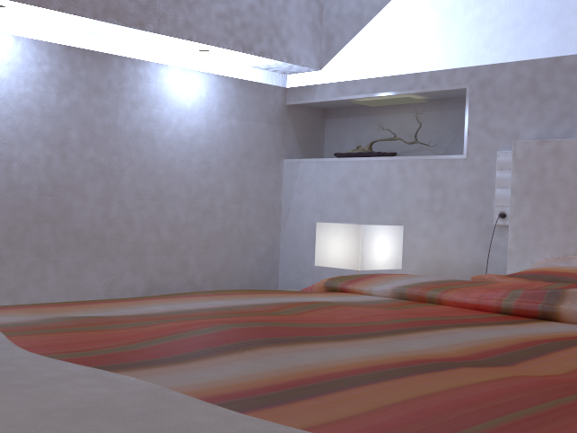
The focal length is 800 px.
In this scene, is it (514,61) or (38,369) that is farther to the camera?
(514,61)

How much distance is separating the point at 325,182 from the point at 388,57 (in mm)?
645

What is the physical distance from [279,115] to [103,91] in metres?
1.02

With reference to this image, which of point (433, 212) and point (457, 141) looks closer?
point (433, 212)

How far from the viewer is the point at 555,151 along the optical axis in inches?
114

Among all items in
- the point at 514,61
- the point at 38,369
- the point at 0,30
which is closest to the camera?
the point at 38,369

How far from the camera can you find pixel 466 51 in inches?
129

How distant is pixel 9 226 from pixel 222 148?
111 centimetres

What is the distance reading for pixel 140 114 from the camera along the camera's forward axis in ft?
10.9

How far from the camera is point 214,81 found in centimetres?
363

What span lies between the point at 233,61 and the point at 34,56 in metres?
0.99

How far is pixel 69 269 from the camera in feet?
10.2

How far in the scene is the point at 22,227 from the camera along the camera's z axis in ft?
9.72

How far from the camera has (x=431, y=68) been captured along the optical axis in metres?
3.39

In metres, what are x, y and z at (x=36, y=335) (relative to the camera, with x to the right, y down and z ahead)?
(-0.39, 0.18, 1.20)

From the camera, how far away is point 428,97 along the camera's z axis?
365cm

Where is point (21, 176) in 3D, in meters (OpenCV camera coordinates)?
(-1.01, -0.15, 2.95)

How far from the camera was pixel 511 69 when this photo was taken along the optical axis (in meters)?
3.14

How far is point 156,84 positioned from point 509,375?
8.54 feet

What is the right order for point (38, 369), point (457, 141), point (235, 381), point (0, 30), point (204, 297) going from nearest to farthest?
point (38, 369)
point (235, 381)
point (204, 297)
point (0, 30)
point (457, 141)

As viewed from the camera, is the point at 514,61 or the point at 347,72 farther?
the point at 347,72

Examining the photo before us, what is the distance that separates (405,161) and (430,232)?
33 centimetres

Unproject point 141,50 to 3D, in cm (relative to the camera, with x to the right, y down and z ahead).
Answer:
(-62, -70, 333)
